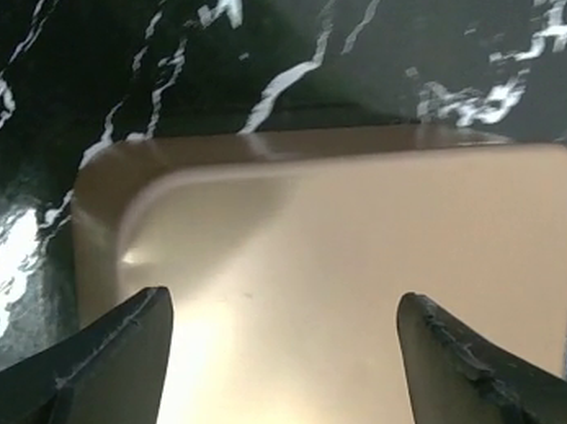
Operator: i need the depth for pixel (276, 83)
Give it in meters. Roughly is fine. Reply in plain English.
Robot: The camera sees pixel (276, 83) at a depth of 0.25 m.
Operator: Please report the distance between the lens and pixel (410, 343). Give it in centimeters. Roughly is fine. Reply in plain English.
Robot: From the viewpoint of this photo, pixel (410, 343) is 14 cm away.
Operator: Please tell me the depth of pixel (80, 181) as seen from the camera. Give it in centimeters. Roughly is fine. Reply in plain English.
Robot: Pixel (80, 181) sits 21 cm from the camera.
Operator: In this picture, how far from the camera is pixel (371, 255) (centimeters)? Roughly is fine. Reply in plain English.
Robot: In camera coordinates, pixel (371, 255) has a depth of 21 cm.
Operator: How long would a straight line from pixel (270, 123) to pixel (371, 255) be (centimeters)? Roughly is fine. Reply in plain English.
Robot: As the crow flies, pixel (270, 123) to pixel (371, 255) is 7 cm.
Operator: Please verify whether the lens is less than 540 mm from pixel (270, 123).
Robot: Yes.
